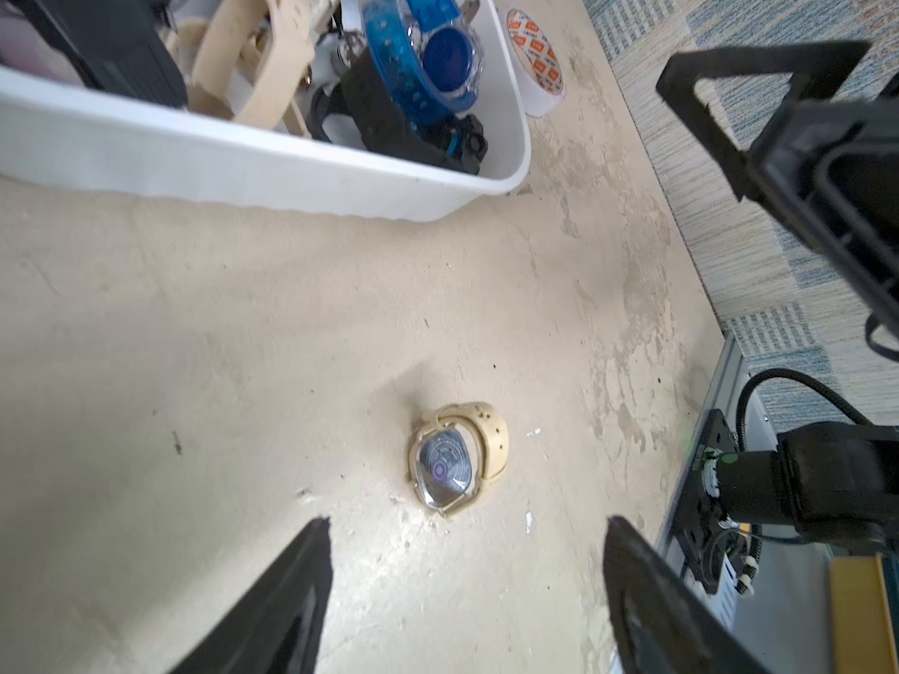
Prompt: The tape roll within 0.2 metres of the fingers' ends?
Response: No.

